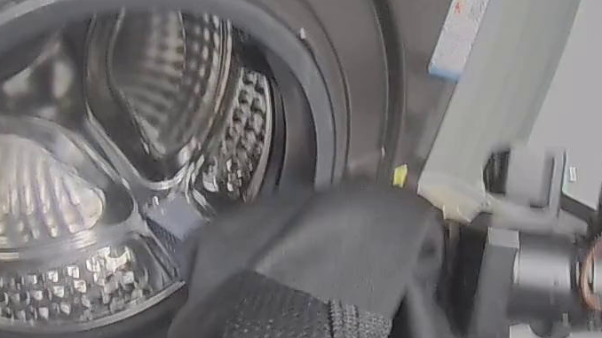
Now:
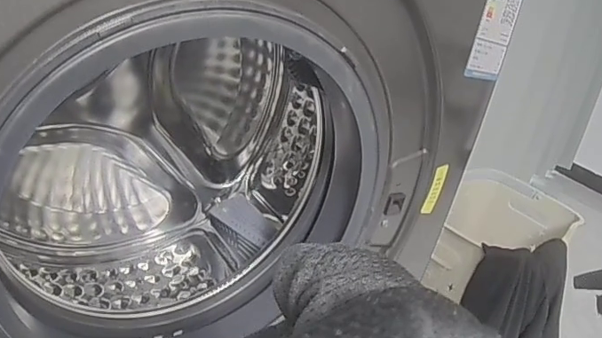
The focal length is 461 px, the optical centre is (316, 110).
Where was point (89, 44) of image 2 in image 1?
[6, 6]
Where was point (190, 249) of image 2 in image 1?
[125, 254]
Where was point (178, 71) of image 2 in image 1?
[116, 60]
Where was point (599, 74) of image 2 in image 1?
[544, 83]
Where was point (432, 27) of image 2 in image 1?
[398, 16]
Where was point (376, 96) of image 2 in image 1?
[334, 88]
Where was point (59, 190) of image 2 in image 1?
out of view
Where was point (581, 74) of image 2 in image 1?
[526, 82]
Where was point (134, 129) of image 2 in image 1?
[66, 122]
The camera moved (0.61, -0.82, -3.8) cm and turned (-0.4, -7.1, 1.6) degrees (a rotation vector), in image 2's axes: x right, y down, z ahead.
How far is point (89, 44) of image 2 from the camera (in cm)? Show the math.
Match in image 1: (6, 6)
Lens distortion: too large to triangulate
Depth ~ 22.5 cm
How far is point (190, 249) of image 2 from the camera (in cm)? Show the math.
Match in image 1: (125, 254)
Lens distortion: too large to triangulate
Depth ~ 63.9 cm
